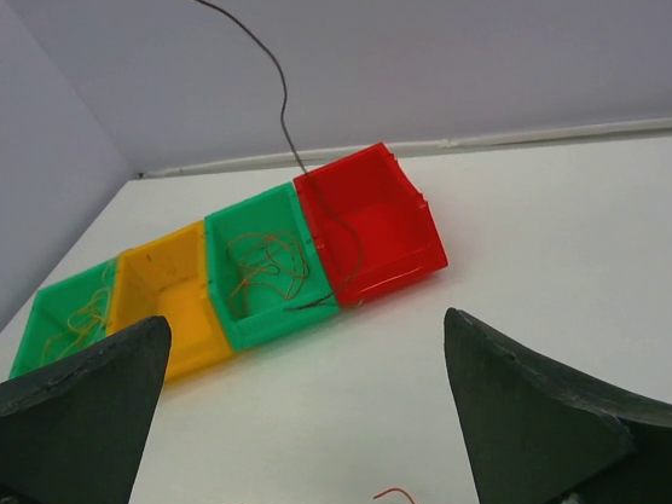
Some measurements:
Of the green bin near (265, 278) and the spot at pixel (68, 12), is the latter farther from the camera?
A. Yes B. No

A

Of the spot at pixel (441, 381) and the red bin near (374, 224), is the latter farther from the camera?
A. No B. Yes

B

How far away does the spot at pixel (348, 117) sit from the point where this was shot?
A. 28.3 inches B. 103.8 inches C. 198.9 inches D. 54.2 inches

A

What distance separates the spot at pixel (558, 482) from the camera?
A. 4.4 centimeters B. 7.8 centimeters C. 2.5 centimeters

B

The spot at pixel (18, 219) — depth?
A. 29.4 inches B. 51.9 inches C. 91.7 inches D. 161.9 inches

A

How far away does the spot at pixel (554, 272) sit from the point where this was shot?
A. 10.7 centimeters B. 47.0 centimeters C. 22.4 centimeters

B

